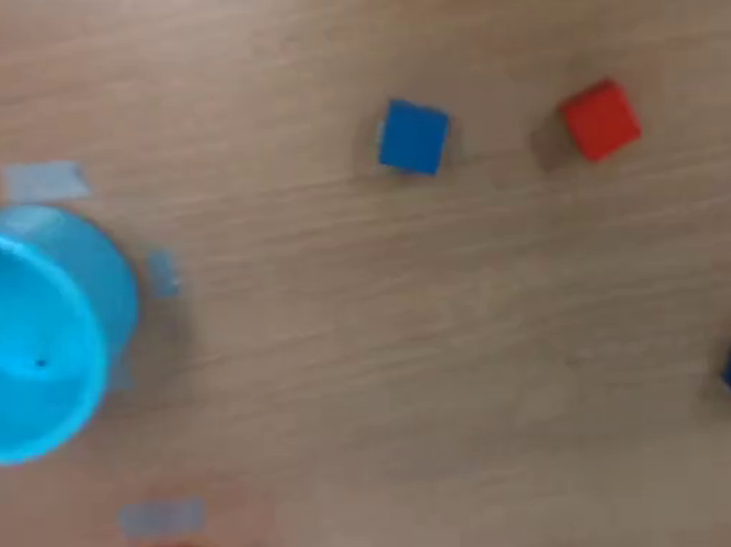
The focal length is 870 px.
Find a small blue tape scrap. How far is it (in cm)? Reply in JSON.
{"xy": [154, 519], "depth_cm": 45.2}
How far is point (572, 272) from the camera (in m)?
0.418
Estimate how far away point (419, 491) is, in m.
0.454
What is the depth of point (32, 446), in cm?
35.4
